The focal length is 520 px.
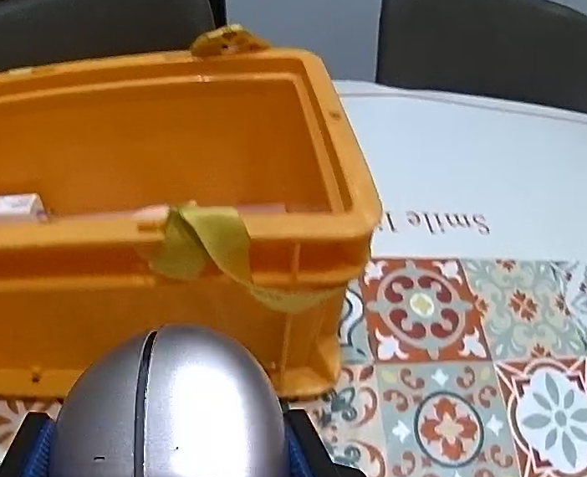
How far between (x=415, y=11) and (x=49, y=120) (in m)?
0.48

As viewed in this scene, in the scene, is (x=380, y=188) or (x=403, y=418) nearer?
(x=403, y=418)

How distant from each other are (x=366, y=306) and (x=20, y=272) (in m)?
0.25

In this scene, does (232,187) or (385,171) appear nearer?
(232,187)

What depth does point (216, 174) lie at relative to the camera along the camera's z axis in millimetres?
404

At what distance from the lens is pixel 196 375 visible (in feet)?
0.32

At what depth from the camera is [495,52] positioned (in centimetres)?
64.7

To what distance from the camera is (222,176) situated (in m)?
0.41

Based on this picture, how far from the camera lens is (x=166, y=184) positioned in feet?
1.32

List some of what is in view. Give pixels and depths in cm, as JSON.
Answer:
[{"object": "round white table", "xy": [534, 153], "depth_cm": 57.0}, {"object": "patterned tile cloth", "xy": [534, 387], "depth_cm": 33.9}]

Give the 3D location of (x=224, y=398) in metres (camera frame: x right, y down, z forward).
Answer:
(-0.013, 0.031, 0.097)

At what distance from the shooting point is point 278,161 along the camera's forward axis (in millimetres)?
403

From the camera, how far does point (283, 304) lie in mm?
239

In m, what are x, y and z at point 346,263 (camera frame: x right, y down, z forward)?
(0.025, 0.011, 0.241)

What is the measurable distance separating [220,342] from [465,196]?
1.418ft

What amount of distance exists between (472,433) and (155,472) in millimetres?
283

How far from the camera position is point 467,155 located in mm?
545

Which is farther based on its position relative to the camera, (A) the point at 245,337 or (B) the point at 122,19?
(B) the point at 122,19
